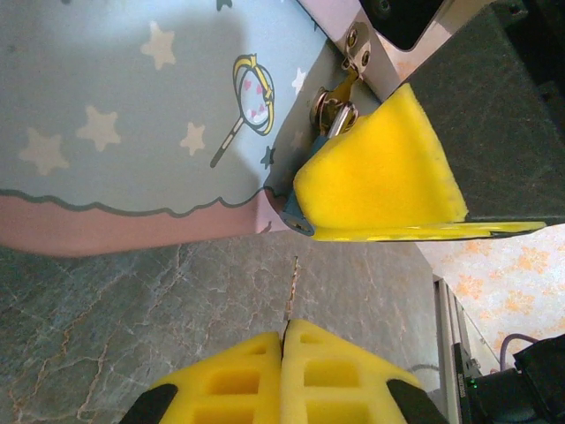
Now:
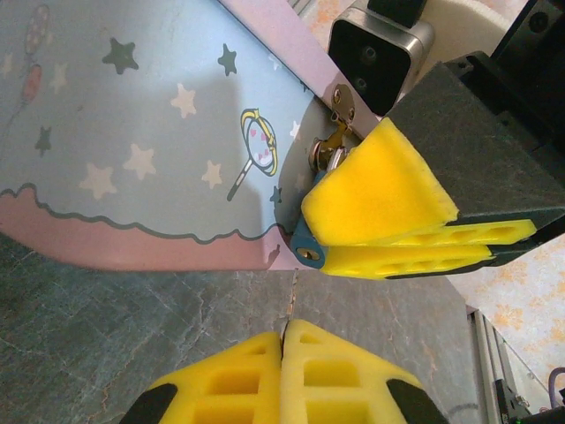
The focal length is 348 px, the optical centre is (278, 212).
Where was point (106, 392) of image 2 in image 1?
[67, 334]
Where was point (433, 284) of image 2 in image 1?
[406, 252]
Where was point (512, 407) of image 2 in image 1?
[467, 368]
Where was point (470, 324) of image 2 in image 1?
[434, 292]
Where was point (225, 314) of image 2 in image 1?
[204, 260]
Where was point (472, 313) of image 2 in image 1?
[437, 281]
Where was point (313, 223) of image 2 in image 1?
moved
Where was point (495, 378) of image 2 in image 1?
[454, 342]
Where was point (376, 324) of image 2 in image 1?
[353, 284]
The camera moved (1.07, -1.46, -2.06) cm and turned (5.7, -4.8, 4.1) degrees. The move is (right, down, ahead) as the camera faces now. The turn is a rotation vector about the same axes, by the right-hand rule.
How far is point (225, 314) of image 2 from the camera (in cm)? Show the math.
Same point in image 1: (204, 260)
Lens distortion: small
Corrected for the turn = (204, 260) rotated by (-5.7, 4.8, -4.1) degrees = (238, 299)
Parallax in y = 299 - 314 = -15 px
Pixels from centre = 299 - 212 = 87 px
Depth = (focal length * move down - pixels from centre * move ahead) / parallax = (348 * (-1.46) - 87 * (-2.06)) / (-15) = (-508.08 - (-179.22)) / (-15) = -328.86 / (-15) = 21.9 cm
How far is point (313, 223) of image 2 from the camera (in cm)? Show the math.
Same point in image 1: it moved, so can't triangulate
Estimated depth: about 9.5 cm
